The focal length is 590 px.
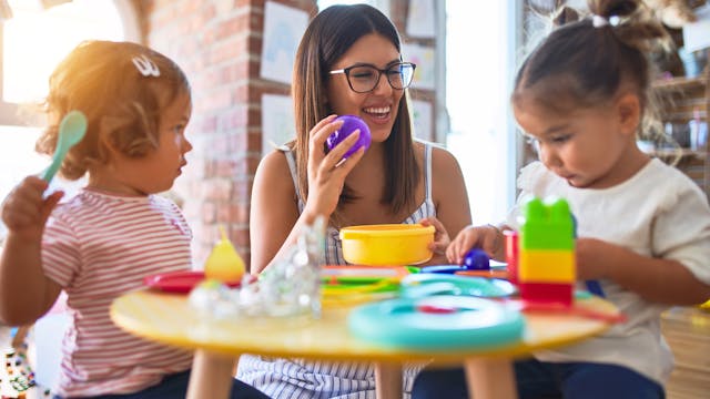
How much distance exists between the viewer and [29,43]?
6.99 ft

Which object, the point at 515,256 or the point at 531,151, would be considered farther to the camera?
the point at 531,151

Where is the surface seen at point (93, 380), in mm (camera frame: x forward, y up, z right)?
(821, -253, -364)

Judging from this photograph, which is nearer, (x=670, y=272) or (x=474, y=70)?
(x=670, y=272)

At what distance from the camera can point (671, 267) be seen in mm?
729

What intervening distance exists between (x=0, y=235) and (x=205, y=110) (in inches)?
40.9

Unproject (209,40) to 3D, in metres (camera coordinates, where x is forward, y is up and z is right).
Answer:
(2.19, 0.59, -0.54)

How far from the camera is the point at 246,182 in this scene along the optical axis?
6.57 ft

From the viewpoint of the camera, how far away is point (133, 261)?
34.0 inches

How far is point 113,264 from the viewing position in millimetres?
847

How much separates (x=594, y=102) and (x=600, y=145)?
0.20 ft

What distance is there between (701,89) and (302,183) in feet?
11.1

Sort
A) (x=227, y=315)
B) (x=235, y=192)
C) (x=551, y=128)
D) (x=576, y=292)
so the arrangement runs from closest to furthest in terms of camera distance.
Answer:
1. (x=227, y=315)
2. (x=576, y=292)
3. (x=551, y=128)
4. (x=235, y=192)

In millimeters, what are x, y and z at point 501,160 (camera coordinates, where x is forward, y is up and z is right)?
(3258, 218, 814)

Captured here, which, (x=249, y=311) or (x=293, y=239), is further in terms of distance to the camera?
(x=293, y=239)

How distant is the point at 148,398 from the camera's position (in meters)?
0.81

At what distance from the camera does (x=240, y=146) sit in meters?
2.03

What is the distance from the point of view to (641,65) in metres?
0.84

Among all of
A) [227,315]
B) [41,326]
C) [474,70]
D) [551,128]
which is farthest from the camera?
[474,70]

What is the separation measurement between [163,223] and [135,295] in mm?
303

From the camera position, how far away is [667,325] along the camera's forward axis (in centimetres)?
281

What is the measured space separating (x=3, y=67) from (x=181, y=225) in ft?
4.96

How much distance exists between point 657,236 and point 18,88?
2.12 meters
